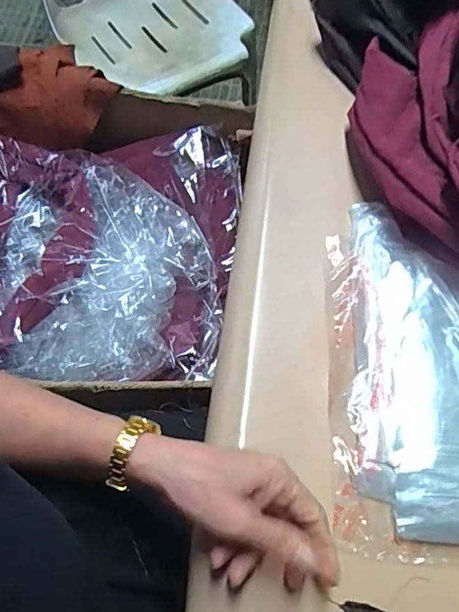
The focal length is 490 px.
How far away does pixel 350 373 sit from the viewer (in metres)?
0.39

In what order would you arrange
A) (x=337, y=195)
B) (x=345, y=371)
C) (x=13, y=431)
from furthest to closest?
(x=337, y=195) → (x=345, y=371) → (x=13, y=431)

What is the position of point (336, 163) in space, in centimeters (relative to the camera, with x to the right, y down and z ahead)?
(10.4, -13.8, 53.1)

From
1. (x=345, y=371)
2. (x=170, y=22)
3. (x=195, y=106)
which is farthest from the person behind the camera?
(x=170, y=22)

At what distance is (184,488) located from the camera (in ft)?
0.96

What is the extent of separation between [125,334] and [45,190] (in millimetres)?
240

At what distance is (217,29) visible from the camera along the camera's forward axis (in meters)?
1.21

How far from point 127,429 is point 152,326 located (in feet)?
1.03

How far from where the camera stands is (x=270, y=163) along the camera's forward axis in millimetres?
538

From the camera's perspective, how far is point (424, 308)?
42.5 centimetres

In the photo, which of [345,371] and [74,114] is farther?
[74,114]

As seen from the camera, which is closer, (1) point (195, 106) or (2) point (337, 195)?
(2) point (337, 195)

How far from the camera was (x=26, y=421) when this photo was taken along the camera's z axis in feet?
1.04

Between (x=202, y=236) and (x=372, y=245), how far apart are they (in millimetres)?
302

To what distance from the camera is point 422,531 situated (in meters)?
0.36

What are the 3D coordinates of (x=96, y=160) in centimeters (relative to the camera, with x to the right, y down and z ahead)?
(-18.2, -19.3, 68.1)

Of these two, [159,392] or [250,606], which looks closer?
[250,606]

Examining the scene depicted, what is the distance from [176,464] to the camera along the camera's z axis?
0.30 meters

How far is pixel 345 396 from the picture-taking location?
38.7 centimetres

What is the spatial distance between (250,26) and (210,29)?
0.09m

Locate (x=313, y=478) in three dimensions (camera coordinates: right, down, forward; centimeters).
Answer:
(6.4, 13.5, 37.4)

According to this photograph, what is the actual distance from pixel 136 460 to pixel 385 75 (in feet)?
1.35

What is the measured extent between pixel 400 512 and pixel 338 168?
333 mm
